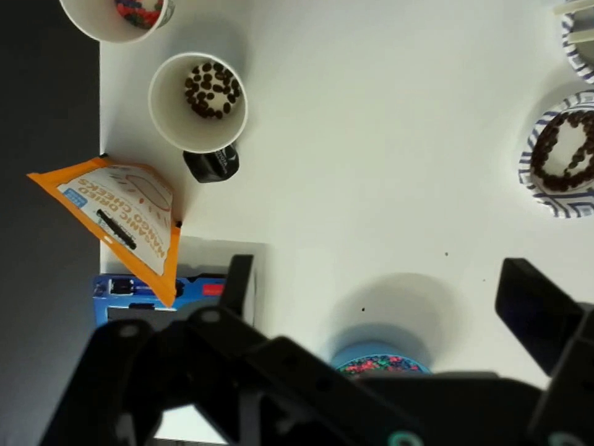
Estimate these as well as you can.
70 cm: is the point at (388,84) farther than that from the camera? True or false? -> false
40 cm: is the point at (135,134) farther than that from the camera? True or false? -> true
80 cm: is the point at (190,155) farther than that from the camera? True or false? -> false
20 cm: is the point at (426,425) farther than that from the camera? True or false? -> false
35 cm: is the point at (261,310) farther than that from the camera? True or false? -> true
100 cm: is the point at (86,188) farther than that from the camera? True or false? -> false
